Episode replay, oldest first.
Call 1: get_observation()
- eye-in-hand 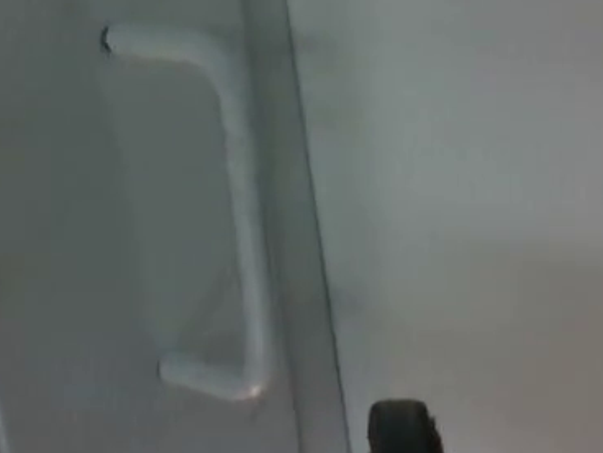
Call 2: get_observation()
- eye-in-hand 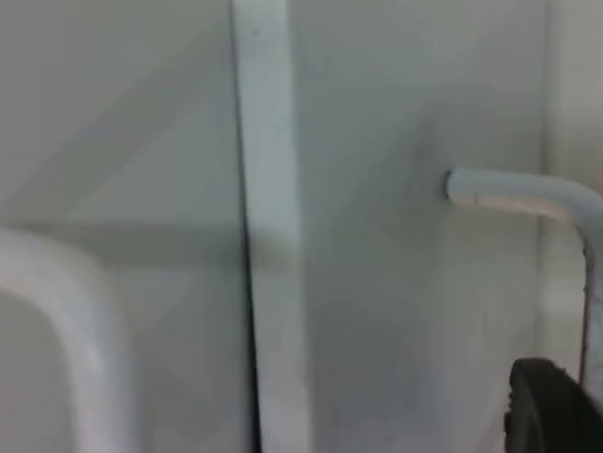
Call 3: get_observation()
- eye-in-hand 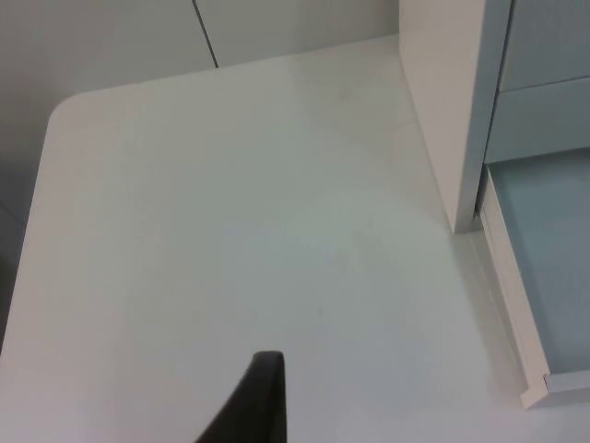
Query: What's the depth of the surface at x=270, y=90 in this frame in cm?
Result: ~67 cm
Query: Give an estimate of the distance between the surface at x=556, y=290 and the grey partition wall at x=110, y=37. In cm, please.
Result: ~54 cm
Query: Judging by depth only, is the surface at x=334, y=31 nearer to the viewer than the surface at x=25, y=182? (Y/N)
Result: Y
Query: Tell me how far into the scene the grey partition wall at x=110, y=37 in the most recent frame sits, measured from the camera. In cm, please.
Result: ~65 cm
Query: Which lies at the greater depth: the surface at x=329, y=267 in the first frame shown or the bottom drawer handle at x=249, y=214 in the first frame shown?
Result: the surface at x=329, y=267 in the first frame shown
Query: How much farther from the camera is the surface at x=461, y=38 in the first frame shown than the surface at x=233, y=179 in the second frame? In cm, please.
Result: 11 cm
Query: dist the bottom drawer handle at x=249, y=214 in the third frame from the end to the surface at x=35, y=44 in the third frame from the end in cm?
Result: ~5 cm
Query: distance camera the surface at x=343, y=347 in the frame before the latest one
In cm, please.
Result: ~11 cm
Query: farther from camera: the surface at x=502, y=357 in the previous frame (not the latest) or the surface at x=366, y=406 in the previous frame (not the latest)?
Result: the surface at x=502, y=357 in the previous frame (not the latest)
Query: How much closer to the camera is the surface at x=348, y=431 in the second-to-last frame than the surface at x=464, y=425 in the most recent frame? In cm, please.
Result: 32 cm
